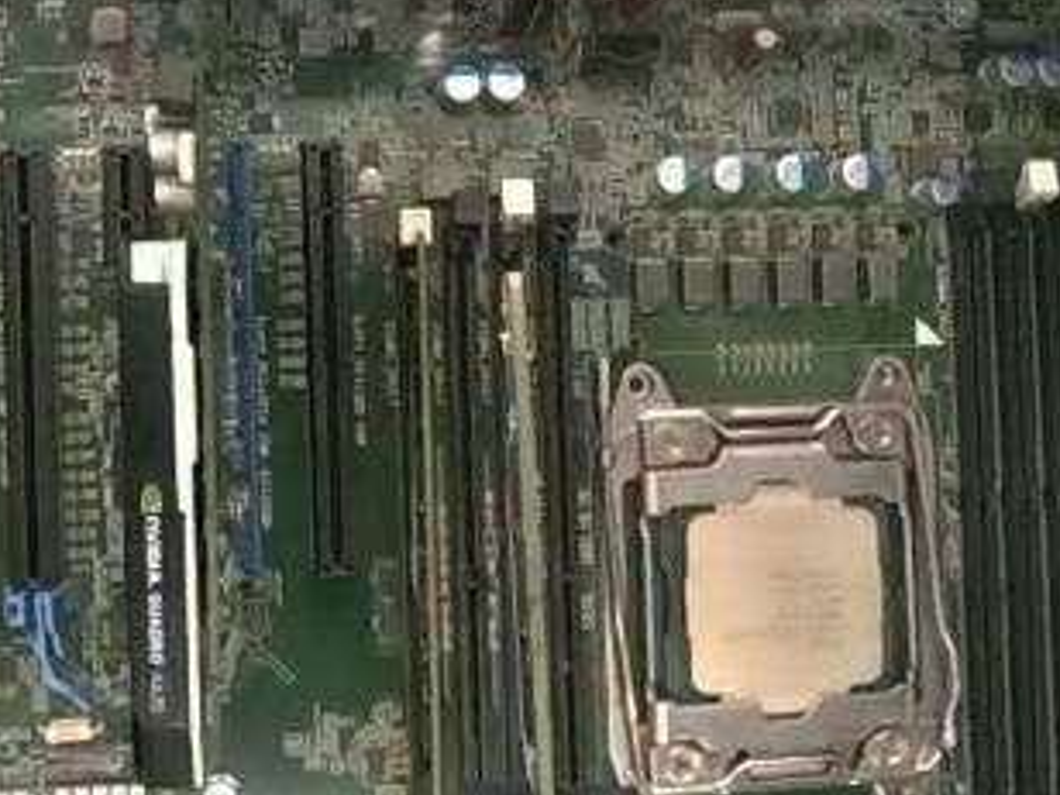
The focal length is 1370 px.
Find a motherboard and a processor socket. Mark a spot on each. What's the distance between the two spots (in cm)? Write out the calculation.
Motherboard: at (294, 407), depth ≈ 29.0 cm
Processor socket: at (776, 610), depth ≈ 29.2 cm
Gap across the image ≈ 11.2 cm
Depth gap = 29.2 - 29.0 = 0.2 cm
Distance = √(gap across the image² + depth gap²) = √(11.2² + 0.2²) = 11.2 cm
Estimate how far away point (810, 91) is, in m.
0.305
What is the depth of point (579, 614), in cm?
29.2
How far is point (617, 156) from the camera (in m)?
0.299
